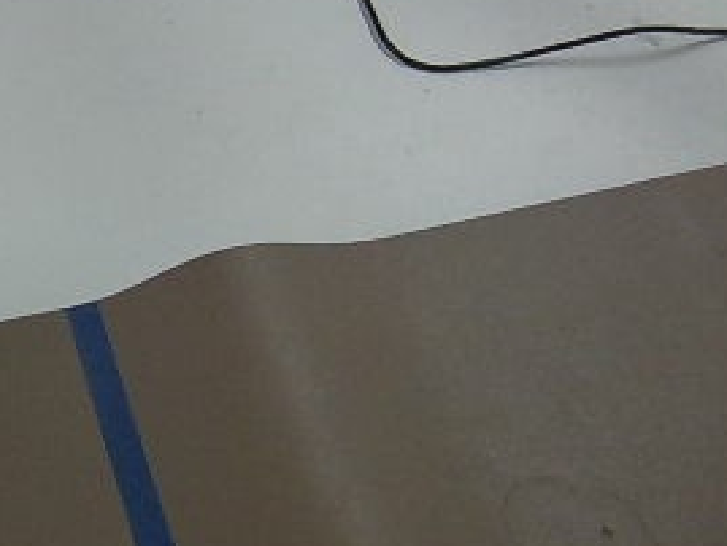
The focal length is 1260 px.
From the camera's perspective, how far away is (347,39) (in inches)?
25.19

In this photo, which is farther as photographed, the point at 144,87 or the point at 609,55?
the point at 609,55

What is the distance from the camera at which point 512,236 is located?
1.383ft

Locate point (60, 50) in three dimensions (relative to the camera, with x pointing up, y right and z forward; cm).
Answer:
(11.0, -14.8, 61.0)

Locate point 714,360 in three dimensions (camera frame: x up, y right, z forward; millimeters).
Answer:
(-27, 104, 399)

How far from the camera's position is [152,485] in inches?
13.57

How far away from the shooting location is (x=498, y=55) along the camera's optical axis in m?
0.64

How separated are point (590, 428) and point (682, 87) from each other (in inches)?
12.17

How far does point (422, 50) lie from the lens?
2.099 feet

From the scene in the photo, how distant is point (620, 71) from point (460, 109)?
0.09 meters

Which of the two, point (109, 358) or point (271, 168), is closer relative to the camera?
point (109, 358)

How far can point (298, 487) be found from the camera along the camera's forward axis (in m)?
0.35

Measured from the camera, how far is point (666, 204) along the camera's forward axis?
43.9 centimetres

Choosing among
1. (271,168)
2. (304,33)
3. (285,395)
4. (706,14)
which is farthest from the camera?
(706,14)

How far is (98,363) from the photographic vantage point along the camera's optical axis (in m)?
0.37

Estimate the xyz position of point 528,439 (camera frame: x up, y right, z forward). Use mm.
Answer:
(-48, 47, 372)

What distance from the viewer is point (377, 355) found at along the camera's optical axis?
38.4 centimetres

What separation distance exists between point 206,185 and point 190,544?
25.8 cm

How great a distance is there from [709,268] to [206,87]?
27.3 centimetres

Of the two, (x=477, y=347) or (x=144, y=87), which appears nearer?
(x=477, y=347)

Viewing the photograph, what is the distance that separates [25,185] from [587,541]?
1.021 ft

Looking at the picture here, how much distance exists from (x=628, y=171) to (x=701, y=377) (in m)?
0.22

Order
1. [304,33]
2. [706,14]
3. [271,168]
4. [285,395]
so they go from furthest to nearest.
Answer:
1. [706,14]
2. [304,33]
3. [271,168]
4. [285,395]
